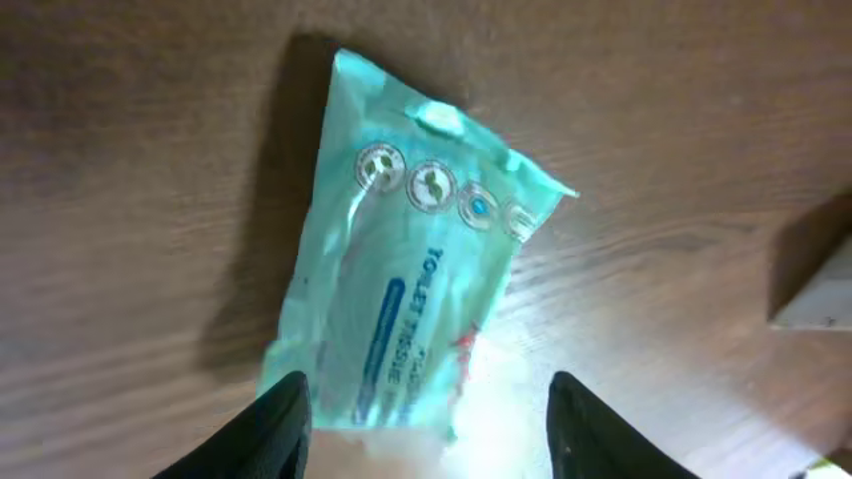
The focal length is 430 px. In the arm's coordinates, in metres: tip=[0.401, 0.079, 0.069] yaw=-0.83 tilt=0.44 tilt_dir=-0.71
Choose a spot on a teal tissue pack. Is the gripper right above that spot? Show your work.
Teal tissue pack: pixel (406, 286)
Where the gripper would land: (372, 320)
Error right in the picture ≈ 0.010 m
Error up in the picture ≈ 0.008 m
Picture right, in the arm's axes = (cos(yaw), sin(yaw)) = (cos(-0.83), sin(-0.83)) = (0.675, -0.738)
Picture up, in the arm's axes = (-sin(yaw), cos(yaw)) = (0.738, 0.675)
Move = error right × picture right + error up × picture up = 0.010 × (0.675, -0.738) + 0.008 × (0.738, 0.675) = (0.013, -0.002) m
Goal = tip + move = (0.401, 0.079) + (0.013, -0.002) = (0.414, 0.077) m
Distance to move = √(0.013² + (-0.002)²) = 0.013 m
Lined up (within 0.02 m)? 0.013 < 0.02, so yes
